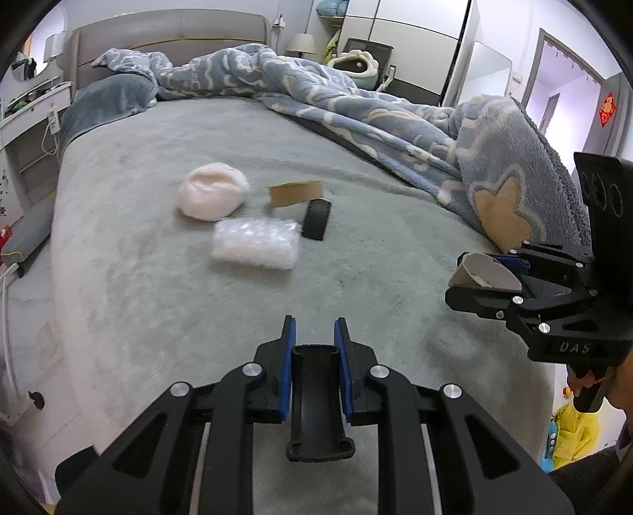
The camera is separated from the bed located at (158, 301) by 14.3cm.
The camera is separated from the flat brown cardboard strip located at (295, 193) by 21.7cm.
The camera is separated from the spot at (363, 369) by 8.2cm.
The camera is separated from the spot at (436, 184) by 32.0cm.
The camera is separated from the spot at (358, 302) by 17.3cm.
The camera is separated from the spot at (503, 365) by 14.2cm.
